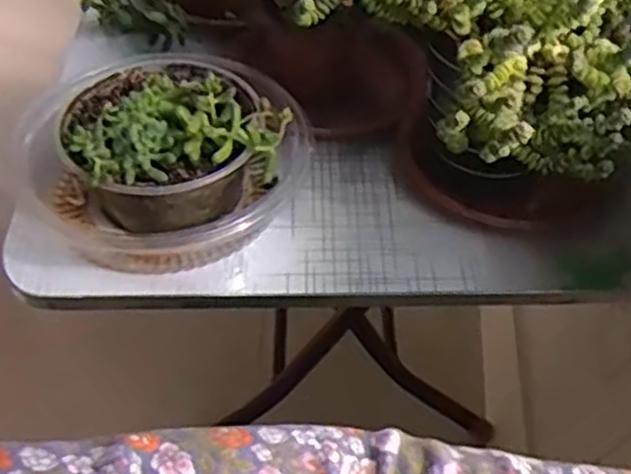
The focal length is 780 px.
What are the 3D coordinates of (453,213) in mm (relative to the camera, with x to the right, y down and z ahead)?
(123, -21, 691)

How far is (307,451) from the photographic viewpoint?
255 millimetres

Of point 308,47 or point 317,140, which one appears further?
point 308,47

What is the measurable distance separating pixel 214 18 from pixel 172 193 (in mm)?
346

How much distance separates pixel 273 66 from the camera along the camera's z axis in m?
0.878

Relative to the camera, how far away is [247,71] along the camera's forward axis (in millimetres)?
728

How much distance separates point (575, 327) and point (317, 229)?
37.0 cm

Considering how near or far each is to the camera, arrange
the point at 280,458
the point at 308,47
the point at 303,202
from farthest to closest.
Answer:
the point at 308,47, the point at 303,202, the point at 280,458

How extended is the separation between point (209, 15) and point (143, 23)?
0.073 meters

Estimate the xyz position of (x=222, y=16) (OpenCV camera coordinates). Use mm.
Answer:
(-105, -251, 897)

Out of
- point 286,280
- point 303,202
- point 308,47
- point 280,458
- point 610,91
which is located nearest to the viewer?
point 280,458

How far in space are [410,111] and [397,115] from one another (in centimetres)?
1.7

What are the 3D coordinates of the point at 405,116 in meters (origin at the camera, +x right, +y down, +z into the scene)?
(0.087, -0.116, 0.752)

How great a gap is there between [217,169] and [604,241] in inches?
13.71

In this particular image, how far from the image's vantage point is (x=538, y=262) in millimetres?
663

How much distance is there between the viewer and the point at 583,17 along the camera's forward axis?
21.49 inches

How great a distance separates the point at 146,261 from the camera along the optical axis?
0.646 m

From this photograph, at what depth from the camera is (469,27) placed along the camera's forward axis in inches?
22.96

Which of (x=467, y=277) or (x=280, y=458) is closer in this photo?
(x=280, y=458)

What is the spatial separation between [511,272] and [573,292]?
54 mm

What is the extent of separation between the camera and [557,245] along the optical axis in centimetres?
67.7

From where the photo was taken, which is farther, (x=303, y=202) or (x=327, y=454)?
(x=303, y=202)

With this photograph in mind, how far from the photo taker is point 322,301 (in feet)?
2.090
